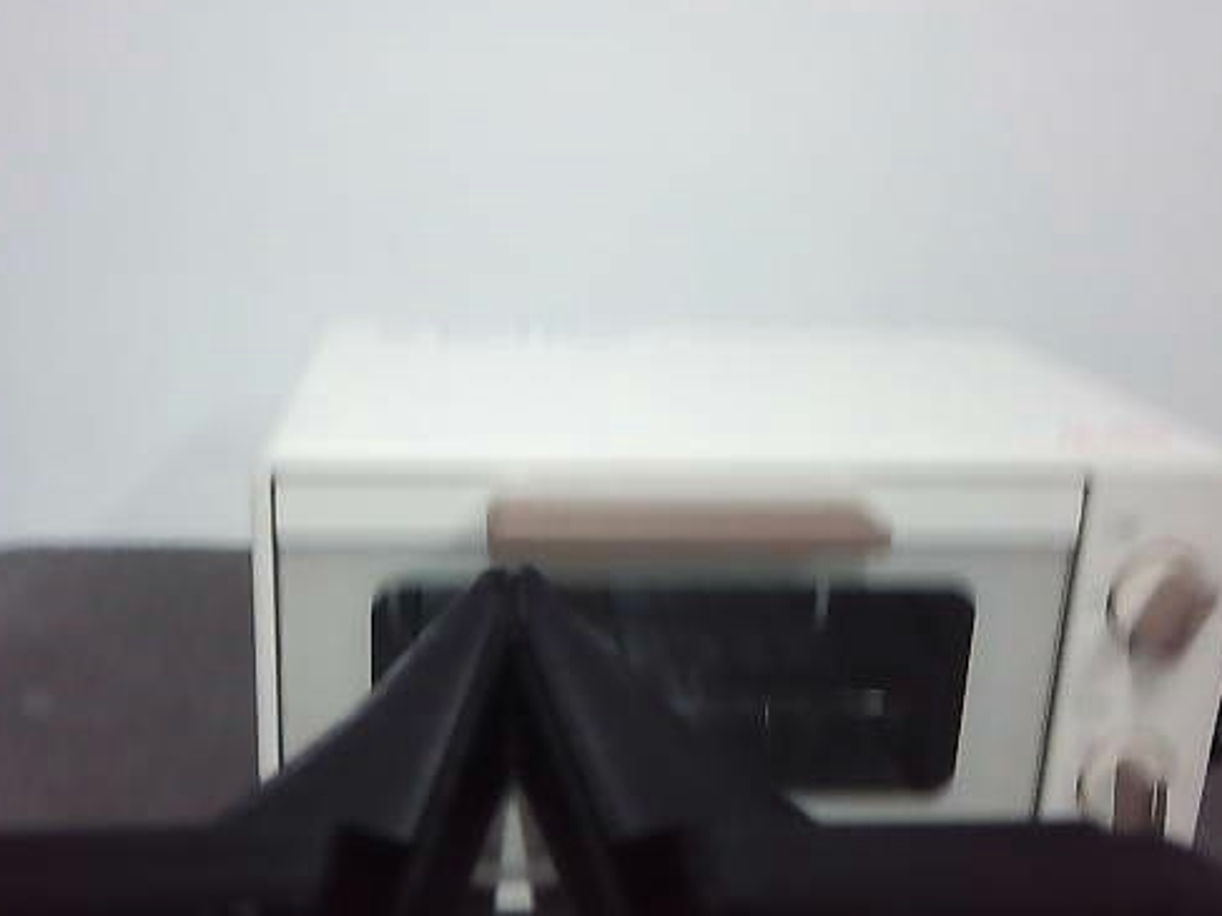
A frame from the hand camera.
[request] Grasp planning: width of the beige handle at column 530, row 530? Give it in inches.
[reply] 0.8 in
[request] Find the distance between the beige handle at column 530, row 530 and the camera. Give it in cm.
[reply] 38.0 cm
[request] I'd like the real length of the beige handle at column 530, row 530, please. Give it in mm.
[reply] 138 mm
